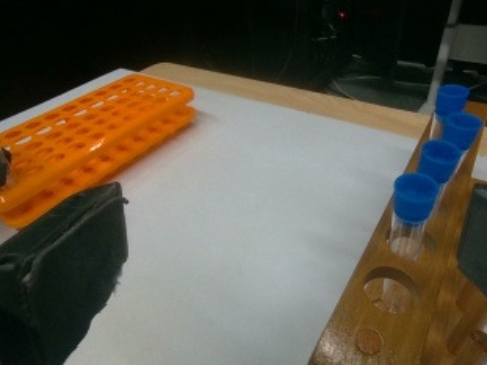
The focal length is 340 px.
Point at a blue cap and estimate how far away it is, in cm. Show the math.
Location: (417, 188)
Edge pixels: (405, 219), (420, 175)
Size in the image = sqrt((420 - 405)^2 + (219 - 175)^2) = 46 px
True size ≈ 1.9 cm
Distance = focal length * true size / size in the image = 340 * 1.9 / 46 = 14.0 cm
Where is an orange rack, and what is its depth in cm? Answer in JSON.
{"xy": [71, 146], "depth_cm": 33.9}
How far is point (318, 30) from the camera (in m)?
1.77
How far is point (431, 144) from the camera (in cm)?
15.6
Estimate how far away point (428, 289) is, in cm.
14.3
